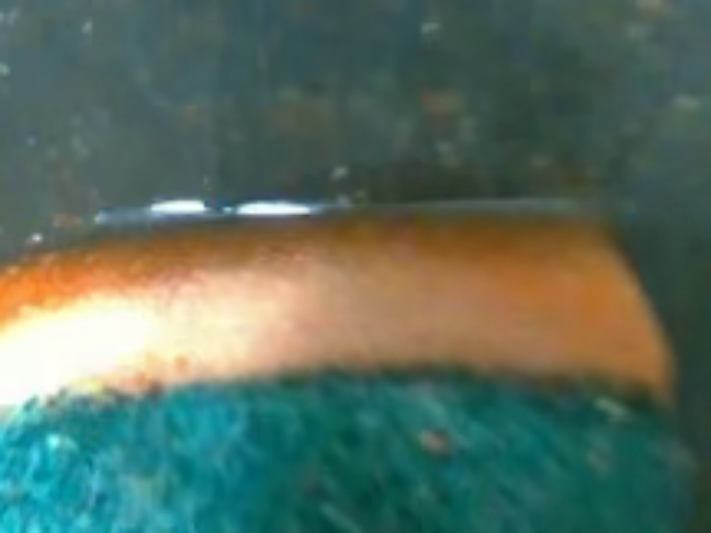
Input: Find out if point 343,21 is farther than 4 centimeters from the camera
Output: Yes.
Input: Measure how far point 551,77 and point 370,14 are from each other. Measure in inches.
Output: 0.6
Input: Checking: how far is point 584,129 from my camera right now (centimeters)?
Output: 8.9
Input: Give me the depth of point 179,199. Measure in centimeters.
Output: 9.0
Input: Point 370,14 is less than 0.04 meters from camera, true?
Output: No.
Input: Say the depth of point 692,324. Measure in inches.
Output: 3.7
